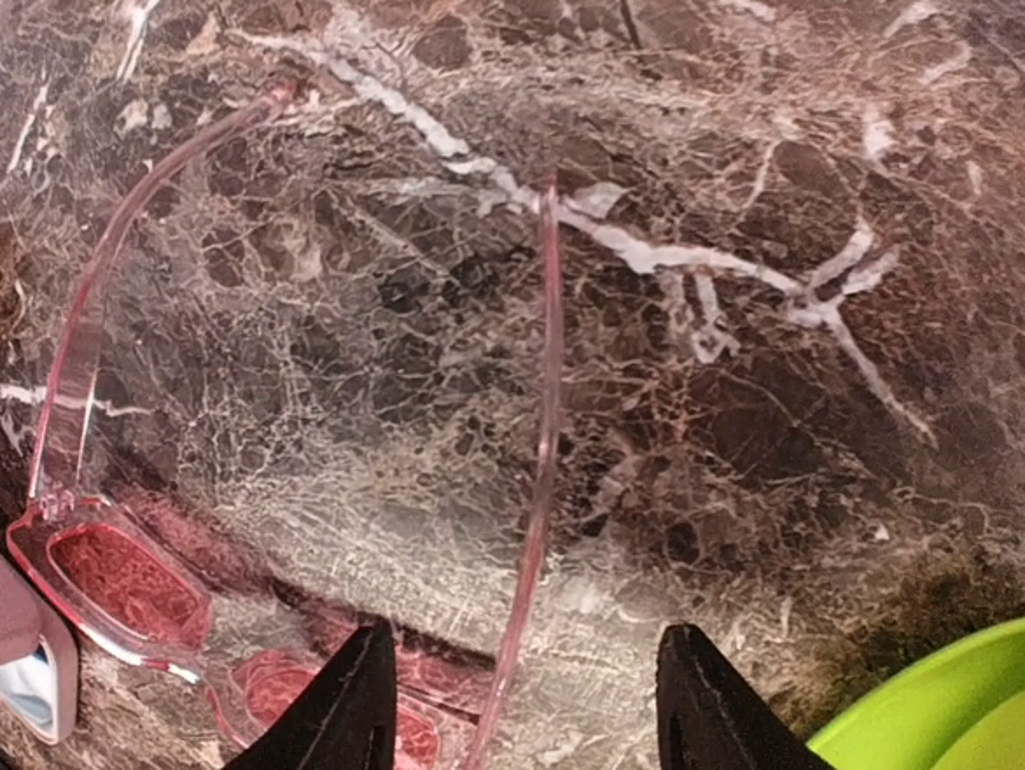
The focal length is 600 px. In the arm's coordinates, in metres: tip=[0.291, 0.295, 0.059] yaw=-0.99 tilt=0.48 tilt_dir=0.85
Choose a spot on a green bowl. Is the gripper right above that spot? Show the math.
Green bowl: at (903, 727)
Spot straight below the gripper: (554, 565)
Gap right in the picture ≈ 0.096 m
Gap up in the picture ≈ -0.049 m
Picture right, in the arm's axes = (cos(yaw), sin(yaw)) = (cos(-0.99), sin(-0.99)) = (0.549, -0.836)
Picture up, in the arm's axes = (-sin(yaw), cos(yaw)) = (0.836, 0.549)
Move = gap right * picture right + gap up * picture up = 0.096 * (0.549, -0.836) + (-0.049) * (0.836, 0.549) = (0.012, -0.107) m
New position = tip + move = (0.291, 0.295) + (0.012, -0.107) = (0.303, 0.188) m
Length of the move = sqrt(0.012^2 + (-0.107)^2) = 0.108 m
Lined up (within 0.02 m)? 0.108 >= 0.02, so no
